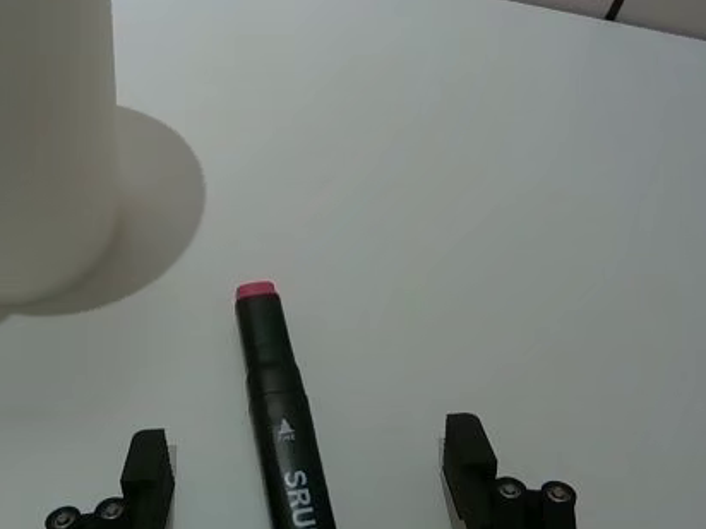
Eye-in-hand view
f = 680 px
the round pen at (271,367) depth value: 7.3 inches.
depth at the surface at (218,40): 11.1 inches.
viewer distance to the surface at (640,208): 10.2 inches.
real distance the surface at (533,233) to the round pen at (271,367): 4.4 inches.
the surface at (658,411) camera range: 8.4 inches.
